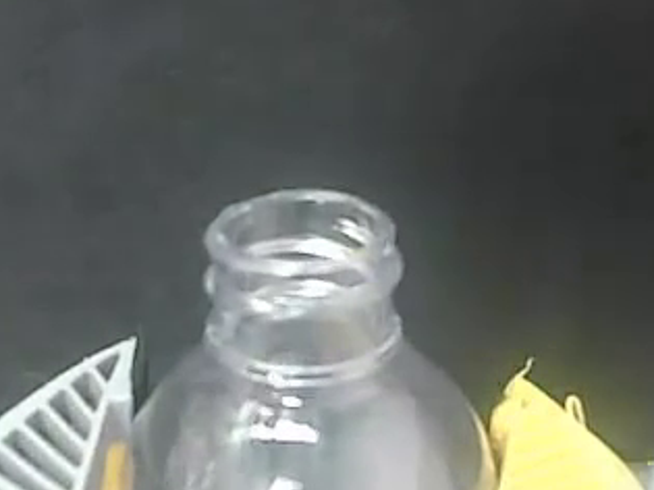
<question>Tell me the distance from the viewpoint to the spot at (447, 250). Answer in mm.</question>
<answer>196 mm.</answer>
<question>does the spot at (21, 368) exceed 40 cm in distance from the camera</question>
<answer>No.</answer>
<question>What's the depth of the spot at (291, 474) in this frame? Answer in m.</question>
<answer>0.109 m.</answer>
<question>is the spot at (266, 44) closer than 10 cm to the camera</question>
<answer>No.</answer>
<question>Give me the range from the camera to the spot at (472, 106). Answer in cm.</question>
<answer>18.9 cm.</answer>
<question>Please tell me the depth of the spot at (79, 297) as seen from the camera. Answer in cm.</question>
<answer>20.1 cm.</answer>
